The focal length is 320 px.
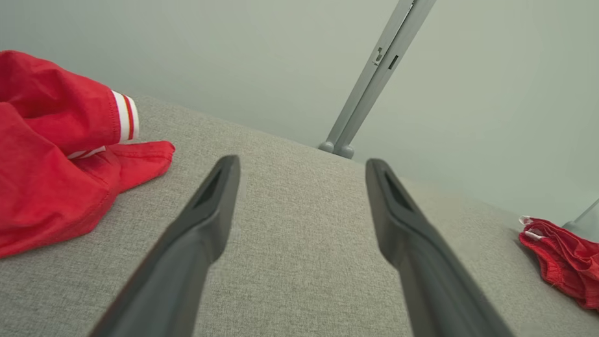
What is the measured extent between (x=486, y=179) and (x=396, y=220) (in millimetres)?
952

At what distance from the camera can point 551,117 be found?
2.595 ft

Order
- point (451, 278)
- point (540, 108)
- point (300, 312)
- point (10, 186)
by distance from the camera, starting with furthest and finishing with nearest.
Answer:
point (540, 108), point (300, 312), point (10, 186), point (451, 278)

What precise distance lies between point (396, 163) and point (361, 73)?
27.1cm

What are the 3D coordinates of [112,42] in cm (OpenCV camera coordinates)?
(-32.4, -21.8, 52.4)

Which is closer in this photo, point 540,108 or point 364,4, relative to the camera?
point 364,4

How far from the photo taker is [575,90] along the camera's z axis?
0.749 meters

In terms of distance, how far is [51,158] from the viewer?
20.0 cm

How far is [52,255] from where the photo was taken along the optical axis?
0.190 m

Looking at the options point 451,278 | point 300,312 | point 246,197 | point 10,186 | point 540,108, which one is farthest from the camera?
point 540,108

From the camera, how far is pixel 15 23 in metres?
0.467

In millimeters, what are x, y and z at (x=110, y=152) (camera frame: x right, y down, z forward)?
(-159, -13, 261)

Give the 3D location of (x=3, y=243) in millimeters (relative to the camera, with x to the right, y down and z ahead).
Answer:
(-171, 44, 174)

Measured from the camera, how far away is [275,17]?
0.566m

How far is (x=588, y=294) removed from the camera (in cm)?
39.0

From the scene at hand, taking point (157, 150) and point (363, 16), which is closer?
point (157, 150)

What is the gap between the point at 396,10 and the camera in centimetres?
60.6

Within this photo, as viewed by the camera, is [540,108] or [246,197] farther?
[540,108]

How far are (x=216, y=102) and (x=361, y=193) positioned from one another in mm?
389

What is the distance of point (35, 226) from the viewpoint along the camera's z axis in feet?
0.596

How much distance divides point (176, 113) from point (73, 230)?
20.6 centimetres

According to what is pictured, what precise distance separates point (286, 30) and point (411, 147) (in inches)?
16.86

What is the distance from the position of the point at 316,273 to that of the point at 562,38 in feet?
2.570
